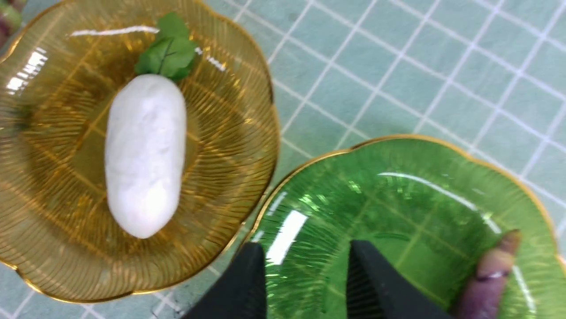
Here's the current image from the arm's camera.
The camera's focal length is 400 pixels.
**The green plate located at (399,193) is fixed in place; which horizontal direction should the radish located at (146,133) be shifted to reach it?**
Right.

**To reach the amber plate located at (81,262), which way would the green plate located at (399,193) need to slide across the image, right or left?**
Left.

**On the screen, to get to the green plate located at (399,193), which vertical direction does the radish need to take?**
Down.

